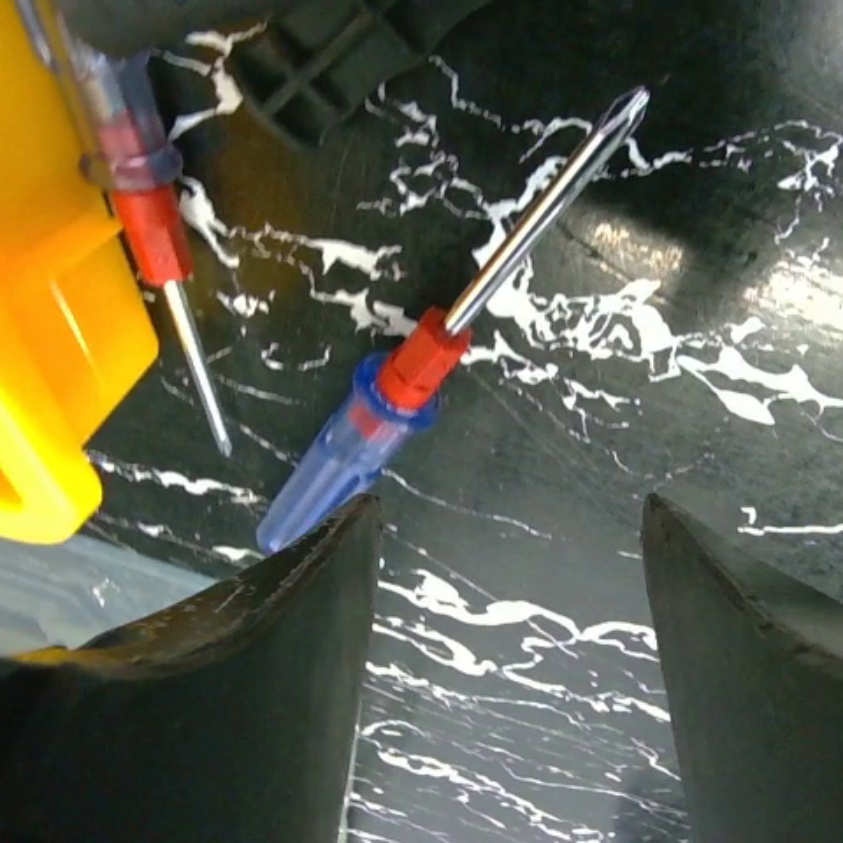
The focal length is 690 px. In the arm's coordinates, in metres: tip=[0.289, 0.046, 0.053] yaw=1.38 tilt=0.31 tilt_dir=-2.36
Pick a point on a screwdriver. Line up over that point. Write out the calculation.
Screwdriver: at (415, 360)
Going straight down, the gripper lands at: (559, 393)
Offset right in the picture ≈ -0.031 m
Offset up in the picture ≈ 0.018 m
Picture right, in the arm's axes = (cos(yaw), sin(yaw)) = (cos(1.38), sin(1.38)) = (0.190, 0.982)
Picture up, in the arm's axes = (-sin(yaw), cos(yaw)) = (-0.982, 0.190)
Move = offset right * picture right + offset up * picture up = -0.031 * (0.190, 0.982) + 0.018 * (-0.982, 0.190) = (-0.024, -0.027) m
Goal = tip + move = (0.289, 0.046) + (-0.024, -0.027) = (0.265, 0.019) m
Length of the move = sqrt((-0.024)^2 + (-0.027)^2) = 0.036 m
Lined up before moving (within 0.02 m)? 0.036 >= 0.02, so no
